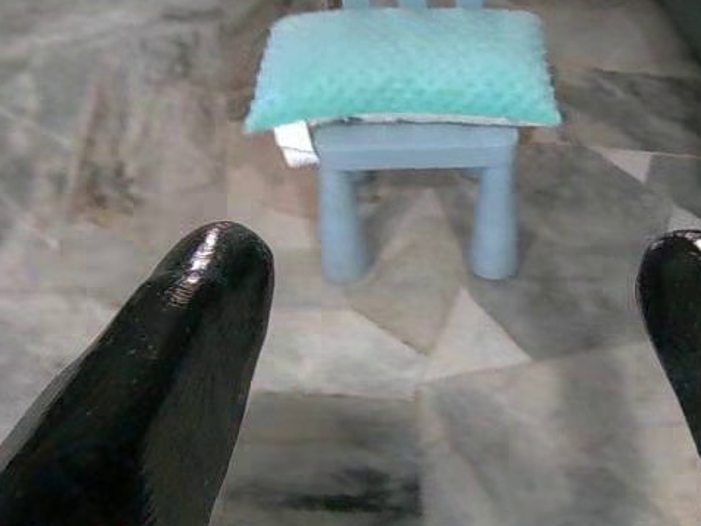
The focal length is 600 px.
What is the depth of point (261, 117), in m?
0.778
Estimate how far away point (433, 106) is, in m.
0.775
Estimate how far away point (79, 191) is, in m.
1.117
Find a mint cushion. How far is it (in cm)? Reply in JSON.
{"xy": [468, 66], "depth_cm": 78.1}
